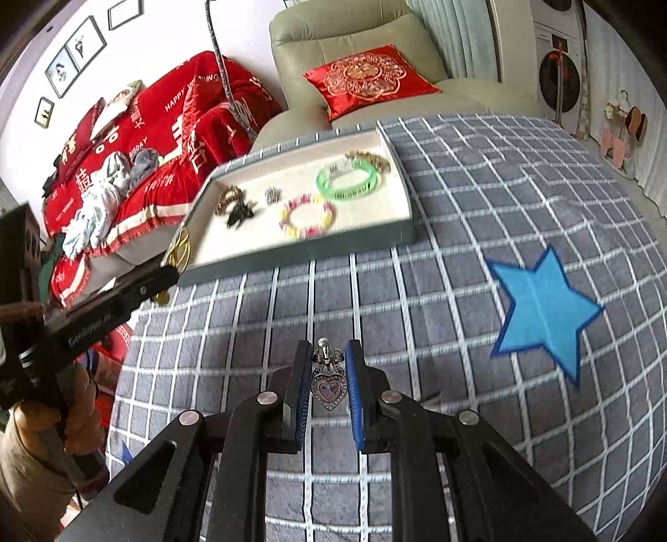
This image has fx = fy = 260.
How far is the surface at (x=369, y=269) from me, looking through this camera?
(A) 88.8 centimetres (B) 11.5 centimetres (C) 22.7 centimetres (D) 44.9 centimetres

C

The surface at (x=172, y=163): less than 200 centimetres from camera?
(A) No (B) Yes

B

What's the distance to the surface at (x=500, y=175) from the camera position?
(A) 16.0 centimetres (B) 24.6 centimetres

B

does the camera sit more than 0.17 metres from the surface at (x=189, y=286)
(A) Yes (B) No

A

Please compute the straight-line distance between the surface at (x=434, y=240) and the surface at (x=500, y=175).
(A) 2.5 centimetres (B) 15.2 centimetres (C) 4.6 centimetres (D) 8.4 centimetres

B

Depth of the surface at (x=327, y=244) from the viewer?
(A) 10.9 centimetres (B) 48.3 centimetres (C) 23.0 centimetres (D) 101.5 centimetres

C

